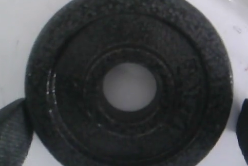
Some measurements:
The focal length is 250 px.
[INFO] Euclidean distance to the black plate seen at (128, 23) from fingertips: 4.9 cm
